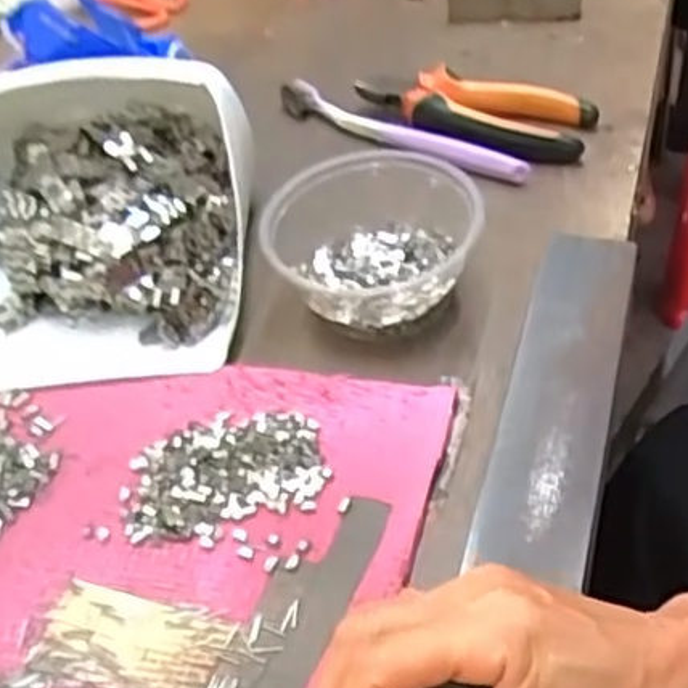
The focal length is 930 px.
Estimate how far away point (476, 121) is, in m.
0.566
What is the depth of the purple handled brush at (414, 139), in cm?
57.7
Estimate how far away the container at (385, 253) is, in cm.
48.2
